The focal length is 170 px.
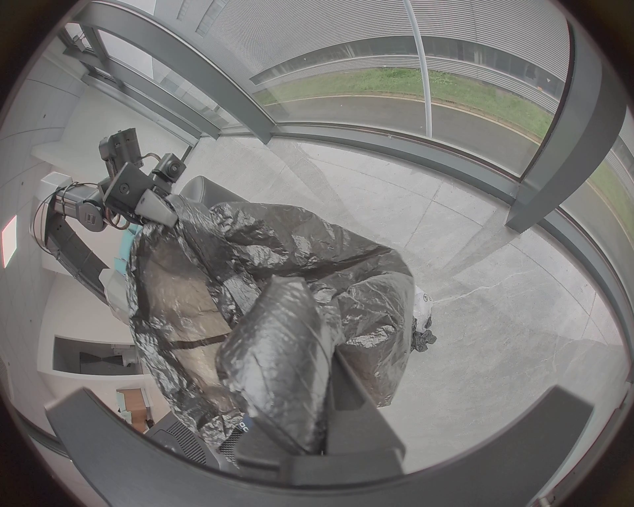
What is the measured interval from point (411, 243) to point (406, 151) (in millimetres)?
356

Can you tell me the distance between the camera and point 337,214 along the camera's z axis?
68.3cm

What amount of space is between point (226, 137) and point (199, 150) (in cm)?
108.1

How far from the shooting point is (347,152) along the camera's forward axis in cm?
72.7

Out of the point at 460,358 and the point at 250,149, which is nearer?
the point at 460,358

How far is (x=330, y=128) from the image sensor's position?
759 millimetres

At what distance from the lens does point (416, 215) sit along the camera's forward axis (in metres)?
0.524

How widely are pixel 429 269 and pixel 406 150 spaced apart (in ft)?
1.474

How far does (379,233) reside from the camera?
58.2 centimetres

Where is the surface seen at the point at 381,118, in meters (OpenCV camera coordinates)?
(0.272, -0.566, 0.572)

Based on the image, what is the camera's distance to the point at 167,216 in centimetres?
11.3

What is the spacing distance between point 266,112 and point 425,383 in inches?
64.48

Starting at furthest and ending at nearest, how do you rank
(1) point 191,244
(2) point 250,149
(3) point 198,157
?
(3) point 198,157
(2) point 250,149
(1) point 191,244

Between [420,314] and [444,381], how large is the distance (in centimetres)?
25.3

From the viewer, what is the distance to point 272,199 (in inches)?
35.69

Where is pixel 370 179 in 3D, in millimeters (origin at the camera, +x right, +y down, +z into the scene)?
(218, -304, 640)

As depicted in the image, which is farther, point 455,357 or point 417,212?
point 417,212

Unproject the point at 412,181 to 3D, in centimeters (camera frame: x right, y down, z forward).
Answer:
(35.5, -26.9, 55.2)

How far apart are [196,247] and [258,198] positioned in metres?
0.946

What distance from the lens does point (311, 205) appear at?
76.0 centimetres

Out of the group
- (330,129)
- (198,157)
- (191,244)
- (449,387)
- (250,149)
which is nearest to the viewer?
(191,244)

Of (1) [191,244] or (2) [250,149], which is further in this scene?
(2) [250,149]

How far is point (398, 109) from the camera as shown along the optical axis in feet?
1.561
